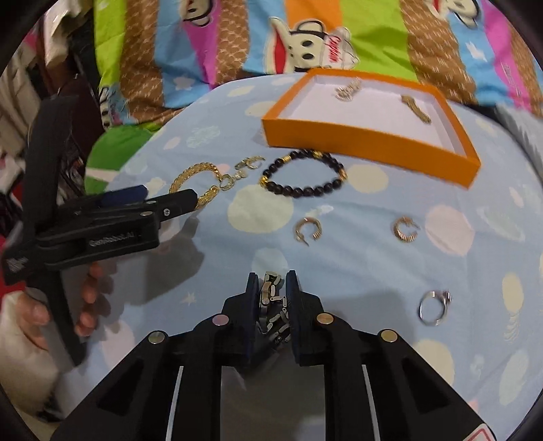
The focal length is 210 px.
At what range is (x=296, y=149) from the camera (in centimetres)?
18.8

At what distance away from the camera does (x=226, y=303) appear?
90 mm

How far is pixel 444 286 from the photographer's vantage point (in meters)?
0.095

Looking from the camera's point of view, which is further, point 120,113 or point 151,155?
point 120,113

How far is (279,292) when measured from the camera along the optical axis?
121 millimetres

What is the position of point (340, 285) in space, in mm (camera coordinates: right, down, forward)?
(39, 33, 115)

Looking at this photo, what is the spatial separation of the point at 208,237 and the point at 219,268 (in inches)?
1.15

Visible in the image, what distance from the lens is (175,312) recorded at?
4.95 inches

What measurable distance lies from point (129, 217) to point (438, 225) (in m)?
0.198

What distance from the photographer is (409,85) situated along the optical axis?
21.7cm

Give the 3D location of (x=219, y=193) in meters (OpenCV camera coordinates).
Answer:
(-0.047, -0.031, 0.179)

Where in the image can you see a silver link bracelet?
(270,293)

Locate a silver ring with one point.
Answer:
(434,304)

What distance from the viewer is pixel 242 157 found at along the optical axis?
0.656 feet

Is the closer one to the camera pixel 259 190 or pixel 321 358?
pixel 321 358

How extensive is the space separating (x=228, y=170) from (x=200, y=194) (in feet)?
0.118

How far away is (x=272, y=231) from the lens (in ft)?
0.477

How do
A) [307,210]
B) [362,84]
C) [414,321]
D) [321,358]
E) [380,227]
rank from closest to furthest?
[321,358]
[414,321]
[380,227]
[307,210]
[362,84]

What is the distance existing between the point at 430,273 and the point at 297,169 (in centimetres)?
13.1
